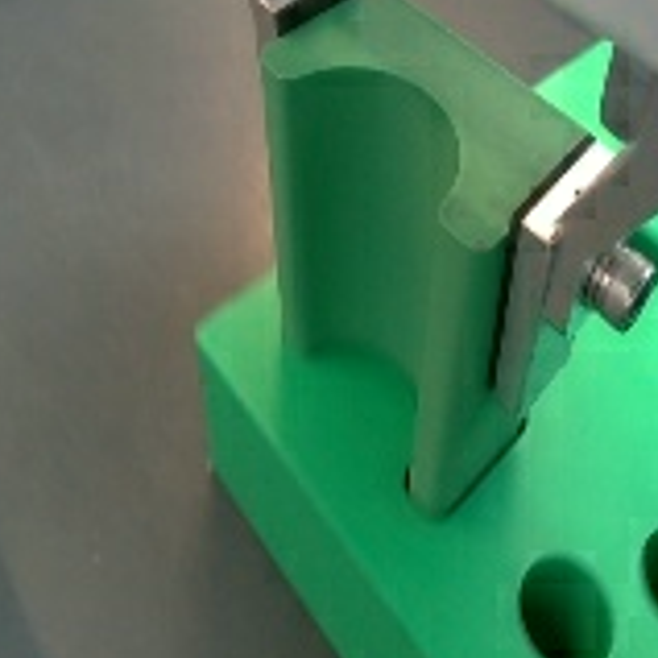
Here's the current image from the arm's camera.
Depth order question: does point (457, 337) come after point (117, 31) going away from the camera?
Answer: no
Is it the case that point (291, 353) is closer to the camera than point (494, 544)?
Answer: no
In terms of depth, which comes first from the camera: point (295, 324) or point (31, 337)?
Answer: point (295, 324)
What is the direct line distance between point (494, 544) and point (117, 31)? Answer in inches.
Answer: about 11.2 inches
